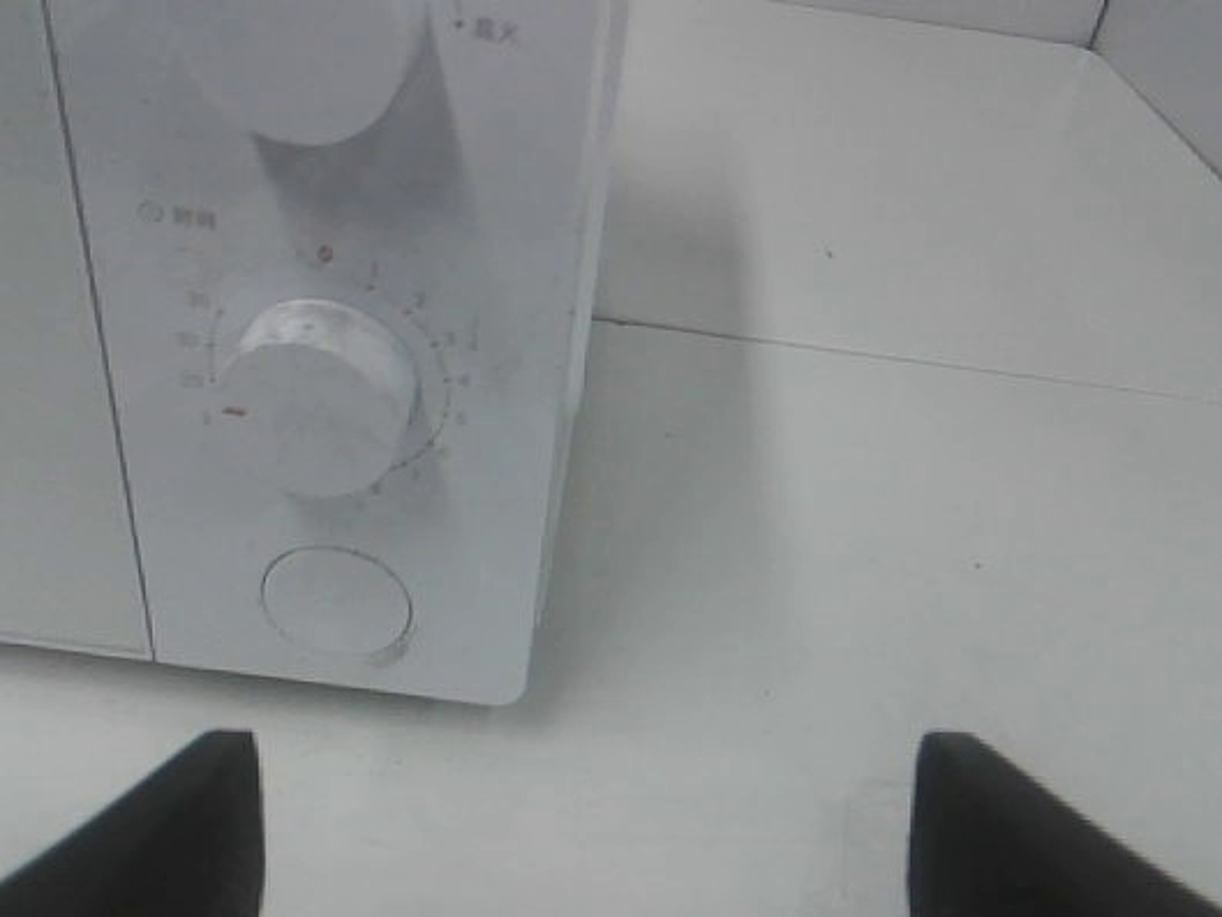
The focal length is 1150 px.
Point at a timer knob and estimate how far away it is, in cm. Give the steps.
Location: (322, 379)
Edges: (276, 483), (362, 312)
Size in the image = √((362 - 276)² + (483 - 312)²) = 191 px
Physical size ≈ 3.9 cm
Distance = focal length · physical size / size in the image = 1150 · 3.9 / 191 = 23.5 cm
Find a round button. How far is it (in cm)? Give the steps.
Location: (338, 601)
Edges: (264, 601), (410, 601)
Size in the image = 410 - 264 = 146 px
Physical size ≈ 3.5 cm
Distance = focal length · physical size / size in the image = 1150 · 3.5 / 146 = 27.6 cm
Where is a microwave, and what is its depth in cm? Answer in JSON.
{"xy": [225, 278], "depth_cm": 22.5}
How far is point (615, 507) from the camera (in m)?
0.397
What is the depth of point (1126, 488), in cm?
44.7
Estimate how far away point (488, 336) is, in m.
0.229
